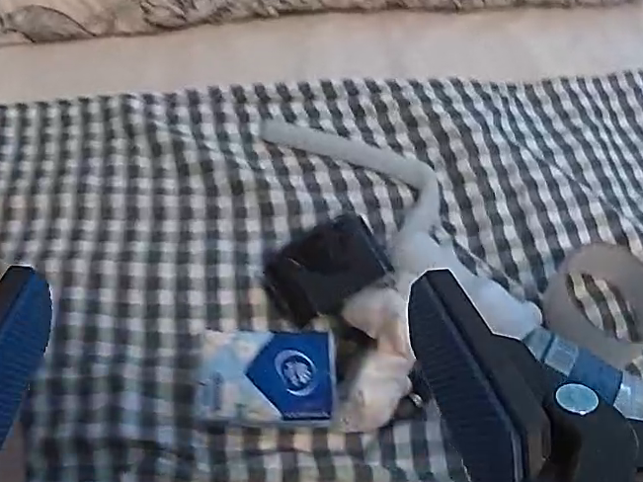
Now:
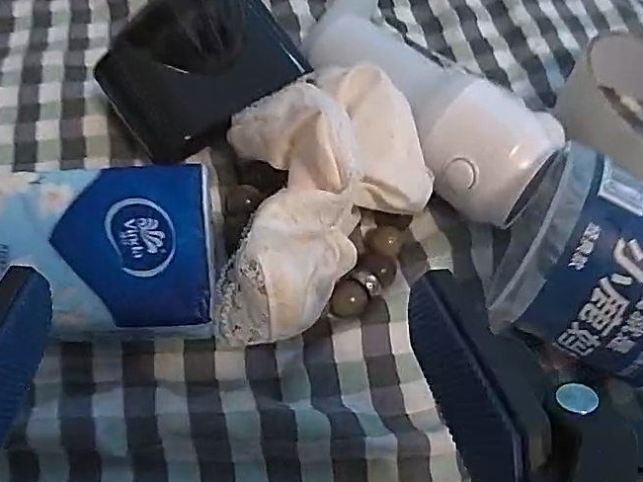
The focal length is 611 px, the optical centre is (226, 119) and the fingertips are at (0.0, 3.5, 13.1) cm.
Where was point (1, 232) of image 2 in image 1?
[217, 367]
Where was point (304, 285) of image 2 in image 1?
[385, 404]
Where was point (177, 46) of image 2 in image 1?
[313, 258]
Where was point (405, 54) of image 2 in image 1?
[450, 265]
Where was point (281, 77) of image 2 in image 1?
[374, 274]
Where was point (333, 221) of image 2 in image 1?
[403, 372]
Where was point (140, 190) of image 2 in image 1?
[296, 346]
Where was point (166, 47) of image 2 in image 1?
[306, 258]
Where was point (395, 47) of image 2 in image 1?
[446, 255]
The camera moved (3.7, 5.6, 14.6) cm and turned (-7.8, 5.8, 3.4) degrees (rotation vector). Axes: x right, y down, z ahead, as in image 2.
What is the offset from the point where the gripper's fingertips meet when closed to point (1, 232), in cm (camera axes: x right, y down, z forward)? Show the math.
Same point in image 1: (217, 367)
Lens distortion: too large to triangulate
Depth: about 17.3 cm
Right of the camera: about -6.8 cm
Down from the camera: about 3.4 cm
From the fingertips = (right, down, depth) - fingertips = (-6.8, 3.4, 17.3) - (0.0, 3.5, 13.1) = (-6.8, -0.1, 4.2) cm
Would the fingertips close on that exact spot? no
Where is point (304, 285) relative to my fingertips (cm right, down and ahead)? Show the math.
Same point in image 1: (385, 404)
Lens distortion: too large to triangulate
Depth: about 14.9 cm
Right of the camera: about 2.0 cm
Down from the camera: about 4.2 cm
From the fingertips = (right, down, depth) - fingertips = (2.0, 4.2, 14.9) - (0.0, 3.5, 13.1) = (2.0, 0.7, 1.8) cm
Would the fingertips close on that exact spot? no
